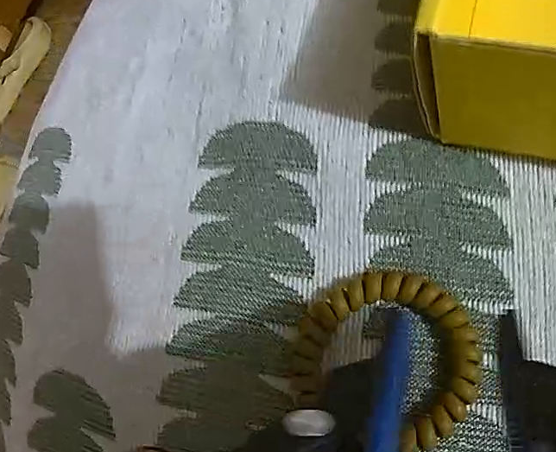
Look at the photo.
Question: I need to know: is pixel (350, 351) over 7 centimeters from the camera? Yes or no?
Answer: yes

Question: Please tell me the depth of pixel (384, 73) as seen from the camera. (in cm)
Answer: 17.4

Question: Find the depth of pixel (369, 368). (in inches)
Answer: 3.9

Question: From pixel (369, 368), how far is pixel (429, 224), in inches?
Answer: 2.9

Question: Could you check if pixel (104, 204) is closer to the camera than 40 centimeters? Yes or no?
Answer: yes

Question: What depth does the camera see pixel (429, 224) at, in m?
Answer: 0.159

